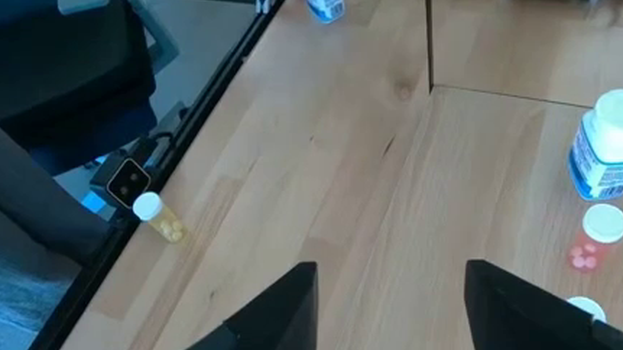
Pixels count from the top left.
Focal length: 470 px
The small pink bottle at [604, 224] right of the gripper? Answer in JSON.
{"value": true}
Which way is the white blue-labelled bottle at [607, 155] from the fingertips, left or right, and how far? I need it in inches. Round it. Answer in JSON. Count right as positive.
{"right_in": 7}
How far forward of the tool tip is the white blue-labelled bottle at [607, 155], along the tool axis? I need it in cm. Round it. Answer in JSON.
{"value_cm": 23}
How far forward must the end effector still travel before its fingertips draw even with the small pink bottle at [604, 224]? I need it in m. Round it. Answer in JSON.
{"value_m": 0.19}
